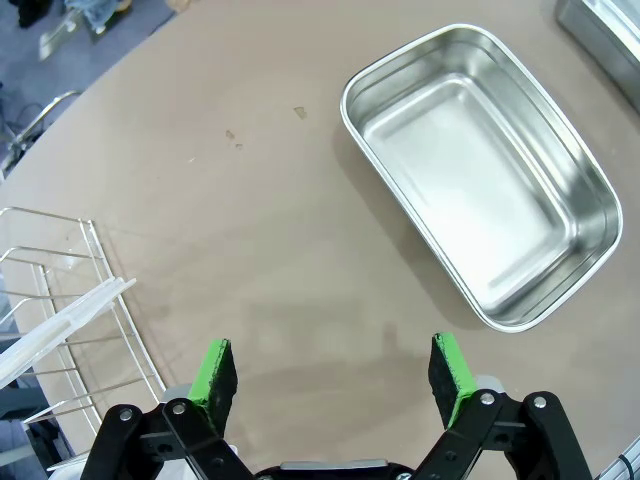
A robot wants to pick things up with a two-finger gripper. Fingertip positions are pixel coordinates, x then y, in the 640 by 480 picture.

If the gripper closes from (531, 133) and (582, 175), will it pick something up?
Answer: No

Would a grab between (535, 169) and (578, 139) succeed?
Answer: Yes

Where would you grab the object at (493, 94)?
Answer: [[395, 241], [429, 217]]

